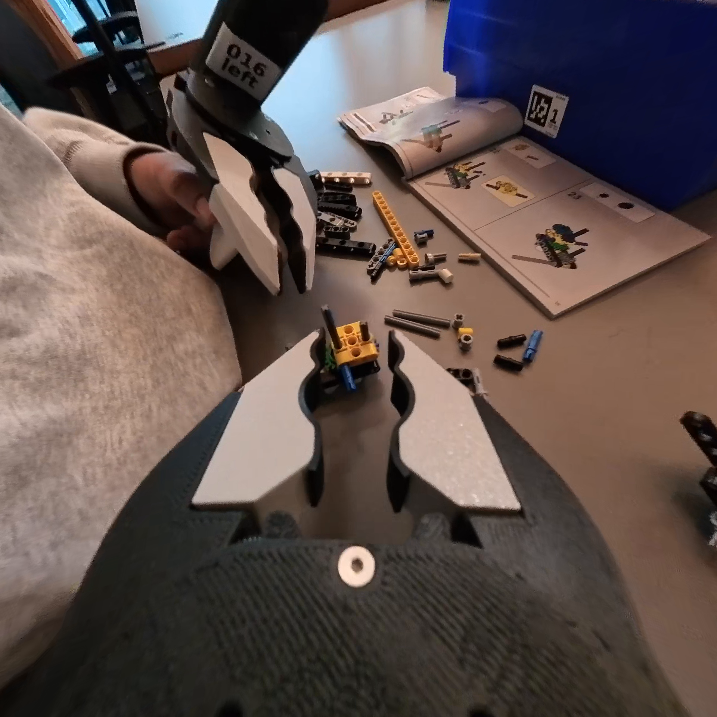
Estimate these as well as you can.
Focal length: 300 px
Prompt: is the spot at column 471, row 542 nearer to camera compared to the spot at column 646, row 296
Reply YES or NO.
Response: YES

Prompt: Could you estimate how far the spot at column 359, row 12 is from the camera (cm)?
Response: 62.5 cm

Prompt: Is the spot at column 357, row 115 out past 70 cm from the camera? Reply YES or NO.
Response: NO

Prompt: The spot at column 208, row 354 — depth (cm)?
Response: 18.7 cm

